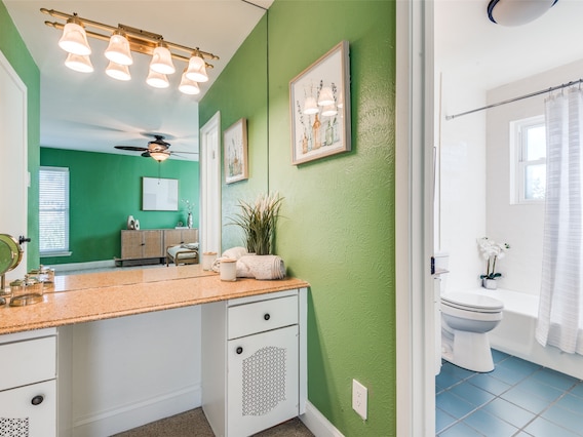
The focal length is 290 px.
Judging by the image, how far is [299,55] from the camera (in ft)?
5.07

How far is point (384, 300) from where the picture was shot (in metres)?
1.09

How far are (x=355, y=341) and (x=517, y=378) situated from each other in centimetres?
157

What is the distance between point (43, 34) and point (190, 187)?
0.95 m

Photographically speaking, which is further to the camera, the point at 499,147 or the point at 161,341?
the point at 499,147

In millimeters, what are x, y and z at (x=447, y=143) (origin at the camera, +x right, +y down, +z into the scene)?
(1428, -692, 2656)

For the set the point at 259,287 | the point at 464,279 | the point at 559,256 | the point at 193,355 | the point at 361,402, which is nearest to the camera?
the point at 361,402

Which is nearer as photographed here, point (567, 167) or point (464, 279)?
point (567, 167)

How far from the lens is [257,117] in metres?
1.90

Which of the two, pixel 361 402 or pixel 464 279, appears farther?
pixel 464 279

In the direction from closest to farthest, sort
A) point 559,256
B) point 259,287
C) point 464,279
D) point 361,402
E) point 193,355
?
point 361,402 < point 259,287 < point 193,355 < point 559,256 < point 464,279

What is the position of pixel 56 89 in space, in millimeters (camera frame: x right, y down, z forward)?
(-1078, -592, 1355)

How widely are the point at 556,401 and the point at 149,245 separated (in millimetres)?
2471

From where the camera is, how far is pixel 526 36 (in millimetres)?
2026

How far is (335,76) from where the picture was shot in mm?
1271

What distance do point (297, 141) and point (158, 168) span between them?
0.72 m

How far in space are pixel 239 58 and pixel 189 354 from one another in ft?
6.11

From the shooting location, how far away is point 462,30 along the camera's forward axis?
194 cm

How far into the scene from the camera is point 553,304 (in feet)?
6.84

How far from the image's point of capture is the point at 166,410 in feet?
5.18

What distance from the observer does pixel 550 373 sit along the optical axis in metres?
2.01

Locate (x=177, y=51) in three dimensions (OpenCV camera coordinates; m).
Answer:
(-0.65, -0.95, 1.67)

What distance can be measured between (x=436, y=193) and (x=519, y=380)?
1.46 metres
